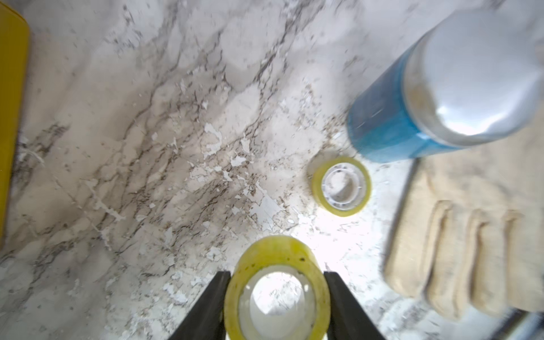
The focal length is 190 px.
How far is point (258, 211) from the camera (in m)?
0.16
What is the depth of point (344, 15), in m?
0.17
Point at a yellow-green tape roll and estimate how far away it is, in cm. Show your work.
Location: (278, 253)
Edge pixels: (227, 287), (327, 287)
Span in the image = 327 − 227 = 100 px
Physical span ≈ 3.6 cm
Depth = focal length × physical span / span in the image = 190 × 3.6 / 100 = 6.8 cm
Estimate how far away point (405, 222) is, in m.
0.16
